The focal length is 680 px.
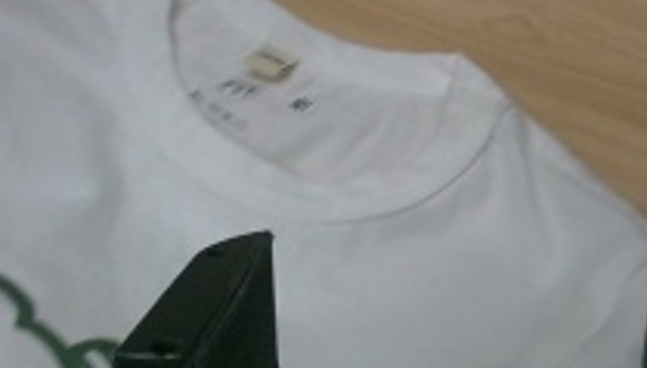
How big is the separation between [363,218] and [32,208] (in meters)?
0.101

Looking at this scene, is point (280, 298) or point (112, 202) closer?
point (280, 298)

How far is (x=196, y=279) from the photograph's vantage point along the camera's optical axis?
8.7 centimetres

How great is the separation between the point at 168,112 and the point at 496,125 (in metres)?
0.105

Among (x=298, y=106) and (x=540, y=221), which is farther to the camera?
(x=298, y=106)

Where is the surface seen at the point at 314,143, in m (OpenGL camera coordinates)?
(-0.002, 0.012, -0.211)

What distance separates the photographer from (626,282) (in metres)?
0.171

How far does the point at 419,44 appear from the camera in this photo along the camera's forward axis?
8.87 inches

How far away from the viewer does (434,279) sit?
0.593 ft

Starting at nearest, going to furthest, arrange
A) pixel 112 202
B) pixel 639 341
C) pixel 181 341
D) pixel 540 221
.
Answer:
pixel 181 341
pixel 639 341
pixel 540 221
pixel 112 202

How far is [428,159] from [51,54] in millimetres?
138

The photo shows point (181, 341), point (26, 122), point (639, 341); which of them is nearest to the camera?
point (181, 341)

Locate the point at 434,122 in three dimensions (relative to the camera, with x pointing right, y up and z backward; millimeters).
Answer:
(35, 19, -208)

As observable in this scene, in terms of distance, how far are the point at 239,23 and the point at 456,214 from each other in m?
0.106

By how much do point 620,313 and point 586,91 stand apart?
7.4cm

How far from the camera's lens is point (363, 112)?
21.4cm

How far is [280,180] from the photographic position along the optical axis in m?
0.206

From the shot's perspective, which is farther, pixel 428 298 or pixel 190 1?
pixel 190 1

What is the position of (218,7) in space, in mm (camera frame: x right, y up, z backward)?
(-36, 62, -248)

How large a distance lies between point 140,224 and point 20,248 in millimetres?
36

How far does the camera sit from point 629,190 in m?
0.185

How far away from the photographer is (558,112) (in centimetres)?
20.2

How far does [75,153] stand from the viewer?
0.224 metres
